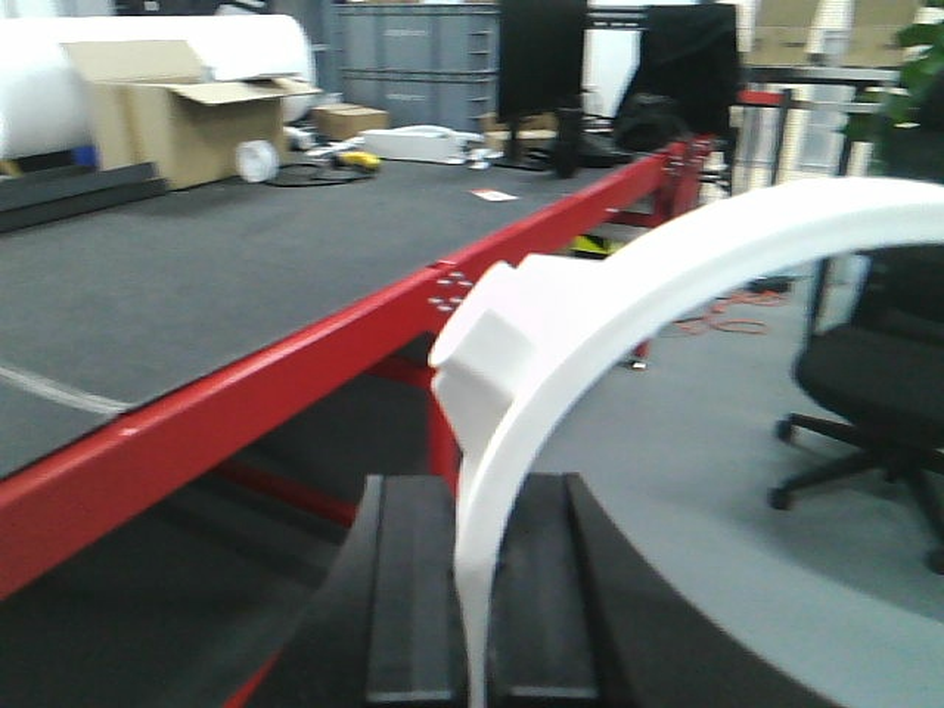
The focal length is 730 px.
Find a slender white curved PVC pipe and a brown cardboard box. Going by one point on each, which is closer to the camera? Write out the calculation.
Slender white curved PVC pipe: at (542, 325), depth ≈ 10.4 cm
Brown cardboard box: at (339, 121), depth ≈ 235.9 cm
Compare the depths: 10.4 < 235.9
Closer to the camera: slender white curved PVC pipe
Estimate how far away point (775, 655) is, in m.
1.371
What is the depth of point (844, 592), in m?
1.519
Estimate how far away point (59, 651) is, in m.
1.388
